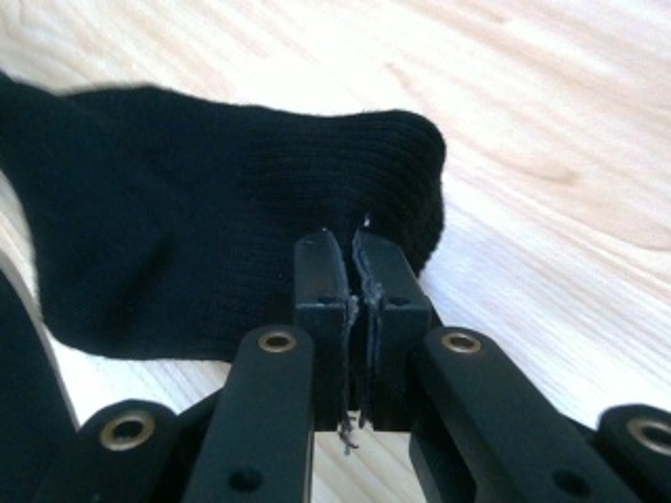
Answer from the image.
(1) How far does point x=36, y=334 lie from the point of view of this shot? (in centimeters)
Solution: Its depth is about 16.9 cm.
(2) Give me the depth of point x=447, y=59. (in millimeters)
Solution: Approximately 221 mm.
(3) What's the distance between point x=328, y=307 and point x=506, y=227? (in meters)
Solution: I'd say 0.125 m.
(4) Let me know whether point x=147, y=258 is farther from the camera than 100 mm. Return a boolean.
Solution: true
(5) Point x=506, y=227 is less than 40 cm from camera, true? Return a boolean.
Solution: true
